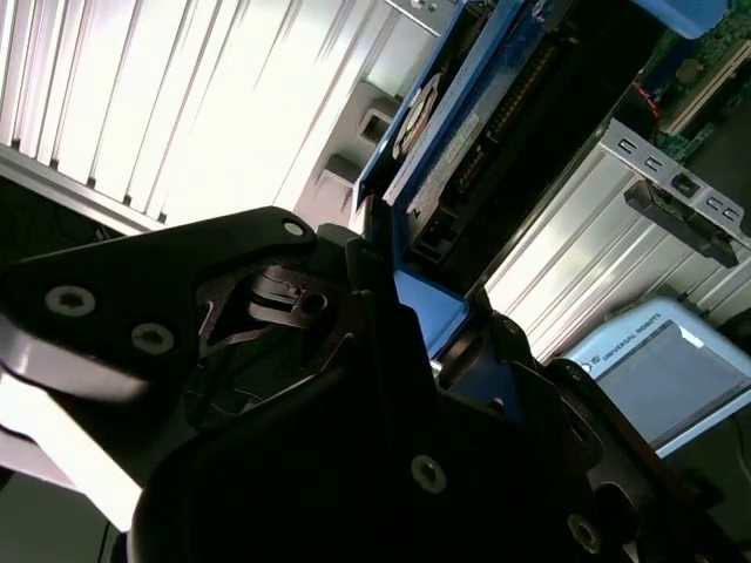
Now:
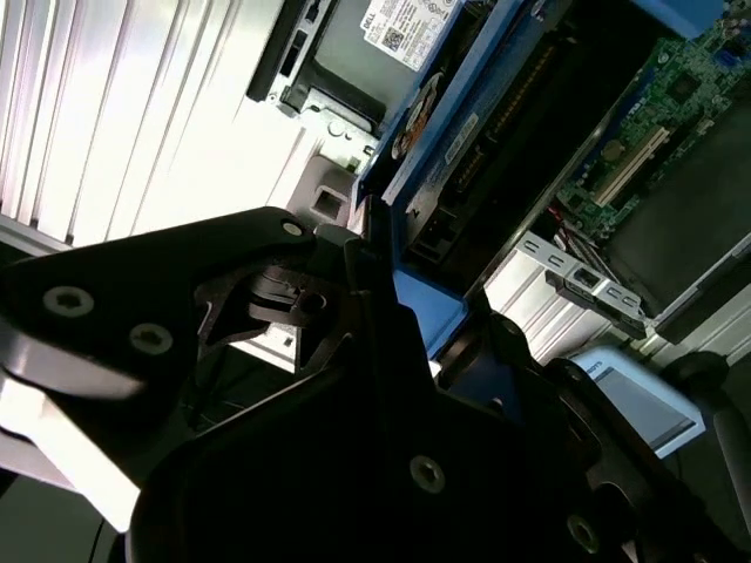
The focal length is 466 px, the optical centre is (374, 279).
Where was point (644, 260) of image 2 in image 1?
[728, 186]
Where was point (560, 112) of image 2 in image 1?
moved
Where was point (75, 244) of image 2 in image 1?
[98, 188]
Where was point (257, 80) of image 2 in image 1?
out of view
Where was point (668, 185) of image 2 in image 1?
[748, 109]
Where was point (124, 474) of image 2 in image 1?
on the gripper
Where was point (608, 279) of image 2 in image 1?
[709, 187]
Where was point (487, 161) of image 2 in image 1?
moved
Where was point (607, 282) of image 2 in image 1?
[708, 190]
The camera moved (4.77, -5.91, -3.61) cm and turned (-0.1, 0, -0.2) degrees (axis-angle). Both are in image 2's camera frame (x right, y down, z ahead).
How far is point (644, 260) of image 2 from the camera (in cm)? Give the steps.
In image 1: (728, 186)
Lens distortion: small
Corrected for the turn = (728, 186) rotated by (0.1, 0, 0.2) degrees = (728, 186)
Disparity in x = 728 − 644 = 84 px
Pixels from centre = 728 − 374 = 354 px
Depth = (focal length × move right − pixels from centre × move ahead) / disparity = (466 × 4.77 − 354 × (-3.61)) / 84 = (2222.82 − (-1277.94)) / 84 = 3500.76 / 84 = 41.7 cm
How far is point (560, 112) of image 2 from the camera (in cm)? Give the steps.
In image 1: it moved, so can't triangulate
Estimated depth ≈ 12.0 cm
